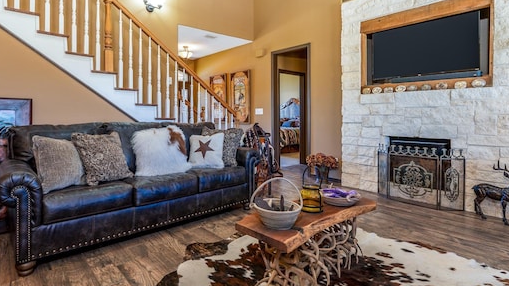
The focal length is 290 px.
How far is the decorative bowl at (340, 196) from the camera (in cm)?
194.6
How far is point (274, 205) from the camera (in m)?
1.546
